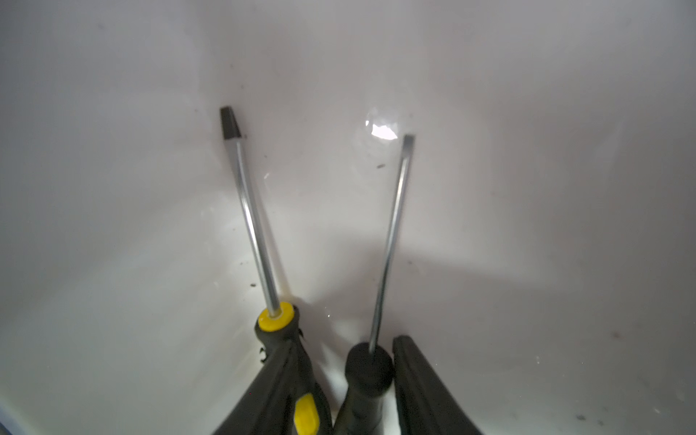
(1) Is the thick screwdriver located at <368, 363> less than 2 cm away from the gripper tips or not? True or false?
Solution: true
